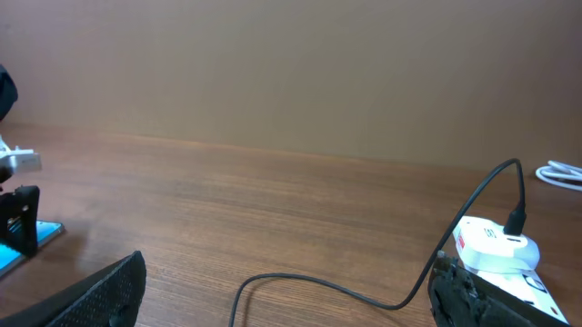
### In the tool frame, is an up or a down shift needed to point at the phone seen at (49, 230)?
Down

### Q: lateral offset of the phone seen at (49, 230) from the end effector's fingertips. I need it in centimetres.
Left: 31.8 centimeters

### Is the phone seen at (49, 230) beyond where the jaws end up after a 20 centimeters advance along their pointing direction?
Yes

